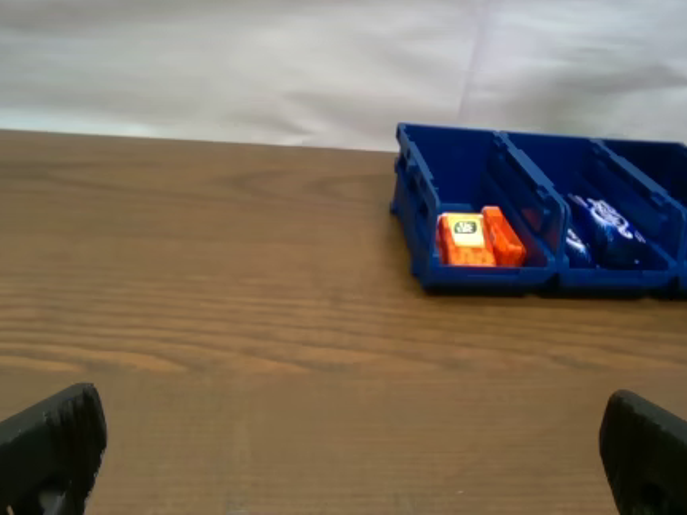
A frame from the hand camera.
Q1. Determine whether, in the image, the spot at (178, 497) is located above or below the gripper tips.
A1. below

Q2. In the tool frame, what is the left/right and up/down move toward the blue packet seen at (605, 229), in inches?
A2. 7.5 inches right / 4.3 inches down

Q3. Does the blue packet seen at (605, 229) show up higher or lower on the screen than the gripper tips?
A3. higher

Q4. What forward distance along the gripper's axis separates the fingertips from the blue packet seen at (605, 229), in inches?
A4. 12.1 inches

